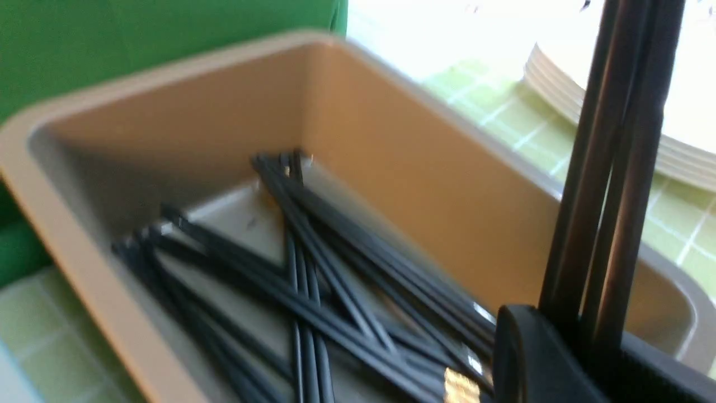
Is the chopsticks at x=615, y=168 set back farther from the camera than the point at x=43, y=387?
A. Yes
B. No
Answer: B
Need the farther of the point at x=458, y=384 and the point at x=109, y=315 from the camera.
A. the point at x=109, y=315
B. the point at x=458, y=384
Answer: B
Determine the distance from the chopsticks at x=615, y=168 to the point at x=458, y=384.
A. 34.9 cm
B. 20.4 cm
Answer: B
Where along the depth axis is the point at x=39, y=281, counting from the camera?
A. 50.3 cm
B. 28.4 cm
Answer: B
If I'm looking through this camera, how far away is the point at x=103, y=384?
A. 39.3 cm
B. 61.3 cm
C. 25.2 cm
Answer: C
